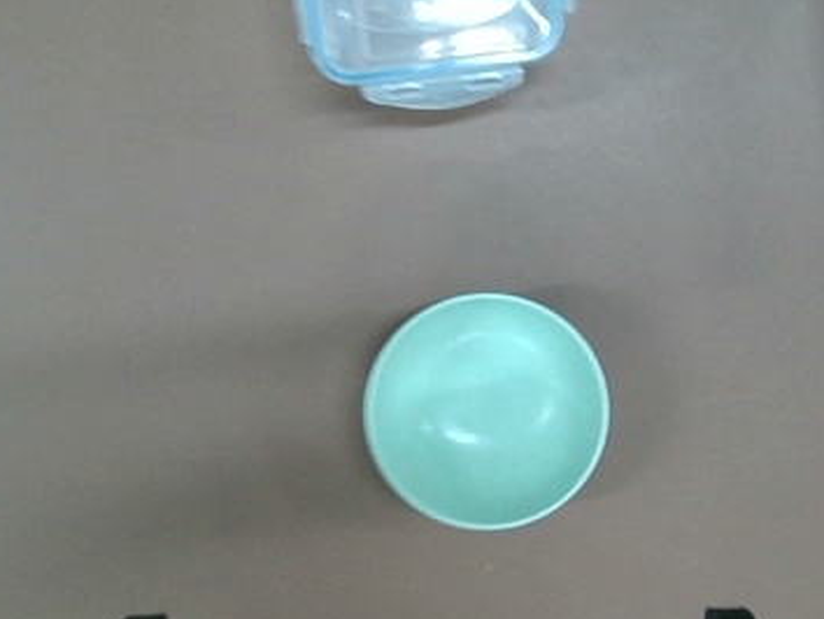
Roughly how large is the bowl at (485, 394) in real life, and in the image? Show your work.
True size ~ 13.9 cm
Edge pixels: (364, 411), (608, 411)
Apparent size = 608 - 364 = 244 px
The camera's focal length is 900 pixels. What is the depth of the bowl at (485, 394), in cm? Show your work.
Depth = focal length * true size / apparent size = 900 * 13.9 / 244 = 51.3 cm
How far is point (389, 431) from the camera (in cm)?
52.2
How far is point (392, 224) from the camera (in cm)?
53.7
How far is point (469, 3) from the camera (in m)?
0.470
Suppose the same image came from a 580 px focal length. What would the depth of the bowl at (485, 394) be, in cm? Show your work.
Depth = focal length * true size / apparent size = 580 * 13.9 / 244 = 33.0 cm
